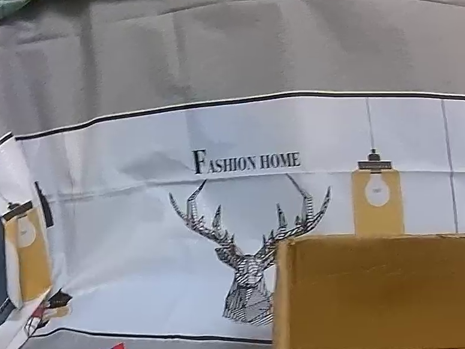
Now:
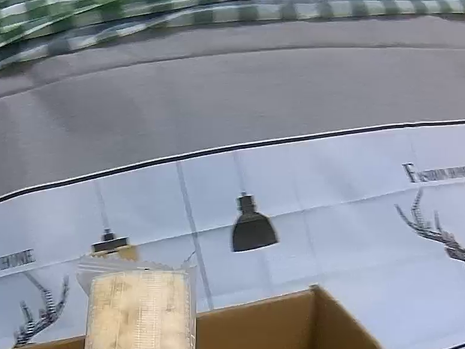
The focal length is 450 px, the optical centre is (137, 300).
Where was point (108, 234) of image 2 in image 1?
[373, 154]
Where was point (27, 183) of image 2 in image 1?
[299, 86]
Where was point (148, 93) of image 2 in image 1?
[417, 28]
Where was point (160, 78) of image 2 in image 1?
[428, 17]
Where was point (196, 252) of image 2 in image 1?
[451, 192]
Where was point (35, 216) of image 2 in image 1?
[303, 121]
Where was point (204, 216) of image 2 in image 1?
[460, 158]
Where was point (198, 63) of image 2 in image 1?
[460, 13]
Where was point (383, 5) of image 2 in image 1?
out of view
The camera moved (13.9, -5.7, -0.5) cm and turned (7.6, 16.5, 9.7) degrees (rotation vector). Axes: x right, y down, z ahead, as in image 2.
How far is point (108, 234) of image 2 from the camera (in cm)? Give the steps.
Match in image 1: (373, 154)
Lens distortion: too large to triangulate
Depth ≈ 52.4 cm
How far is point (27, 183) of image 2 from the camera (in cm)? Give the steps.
Match in image 1: (299, 86)
Lens distortion: too large to triangulate
Depth ≈ 51.7 cm
